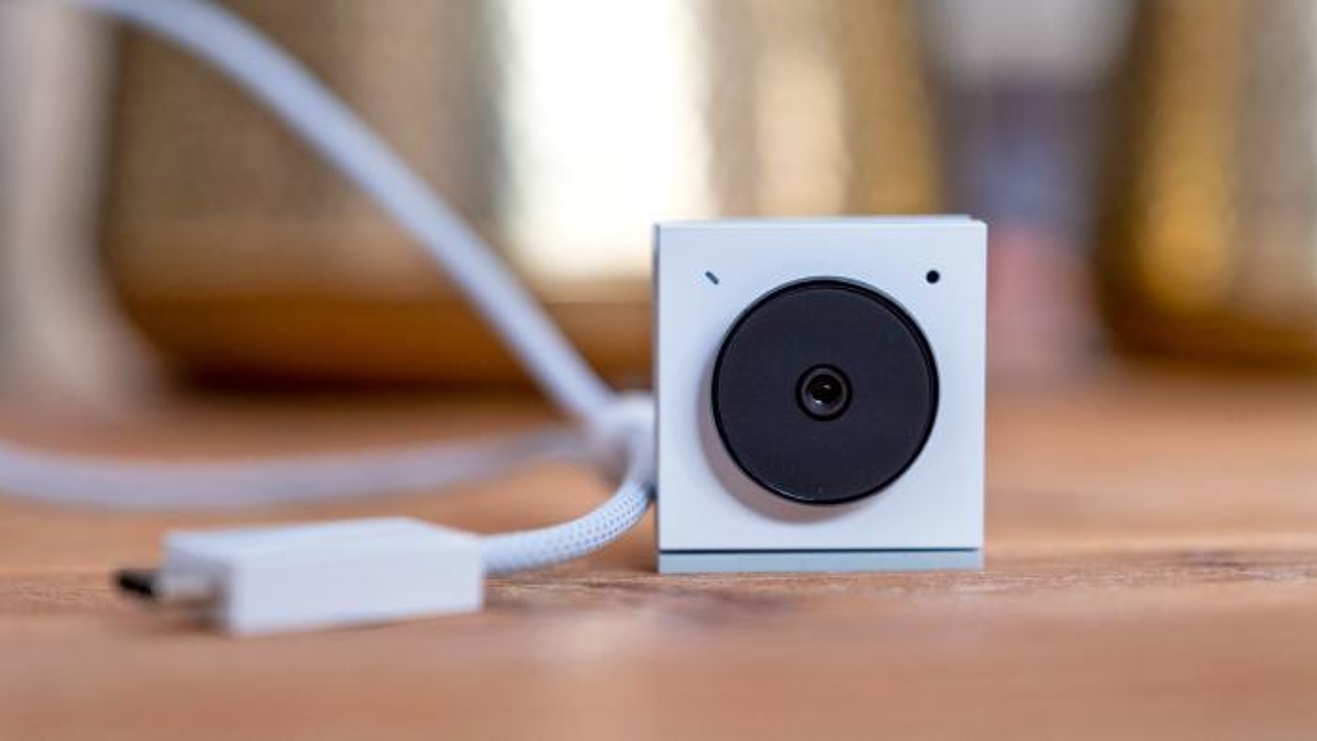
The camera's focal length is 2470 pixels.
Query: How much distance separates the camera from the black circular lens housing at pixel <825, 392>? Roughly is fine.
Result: Roughly 26 cm.
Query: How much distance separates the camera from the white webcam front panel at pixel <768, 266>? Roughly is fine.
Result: Roughly 26 cm.
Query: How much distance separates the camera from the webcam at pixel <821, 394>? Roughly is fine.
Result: Roughly 26 cm.
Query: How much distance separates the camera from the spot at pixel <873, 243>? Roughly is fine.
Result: Roughly 27 cm.
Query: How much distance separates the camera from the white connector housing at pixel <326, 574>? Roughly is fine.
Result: Roughly 24 cm.
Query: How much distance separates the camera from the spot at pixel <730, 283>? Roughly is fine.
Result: Roughly 26 cm.
